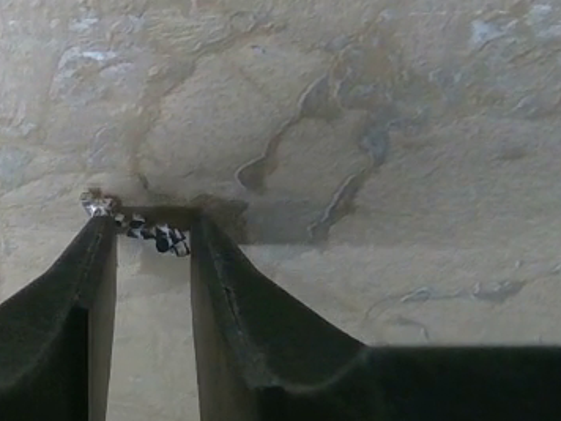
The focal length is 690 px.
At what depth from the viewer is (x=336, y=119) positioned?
0.447 feet

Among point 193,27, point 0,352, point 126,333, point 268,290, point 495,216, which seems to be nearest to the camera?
point 0,352

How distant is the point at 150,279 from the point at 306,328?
80 mm

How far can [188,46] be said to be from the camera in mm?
126

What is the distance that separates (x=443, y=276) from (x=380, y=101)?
0.048 m

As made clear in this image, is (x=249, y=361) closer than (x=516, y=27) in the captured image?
Yes

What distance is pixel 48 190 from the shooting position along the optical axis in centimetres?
14.5

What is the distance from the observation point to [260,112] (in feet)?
0.441

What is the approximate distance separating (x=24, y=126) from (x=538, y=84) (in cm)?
9.9

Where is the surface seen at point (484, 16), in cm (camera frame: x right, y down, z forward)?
(3.5, -3.4, 12.5)

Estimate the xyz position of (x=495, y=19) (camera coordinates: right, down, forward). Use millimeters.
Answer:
(37, -33, 125)

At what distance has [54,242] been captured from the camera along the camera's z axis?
0.154 m

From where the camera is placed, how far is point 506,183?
0.480ft

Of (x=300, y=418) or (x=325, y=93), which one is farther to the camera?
(x=325, y=93)

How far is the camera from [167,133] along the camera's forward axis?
0.137 metres

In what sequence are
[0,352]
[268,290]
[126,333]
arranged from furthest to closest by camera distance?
[126,333], [268,290], [0,352]

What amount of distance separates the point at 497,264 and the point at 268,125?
0.060 m

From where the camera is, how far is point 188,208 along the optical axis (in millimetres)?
148

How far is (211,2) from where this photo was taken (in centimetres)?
12.1

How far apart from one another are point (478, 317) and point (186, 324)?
0.223 feet

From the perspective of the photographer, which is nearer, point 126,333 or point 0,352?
point 0,352

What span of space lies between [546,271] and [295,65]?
0.074m

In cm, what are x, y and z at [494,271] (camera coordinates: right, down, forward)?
(4.5, 1.3, 16.1)
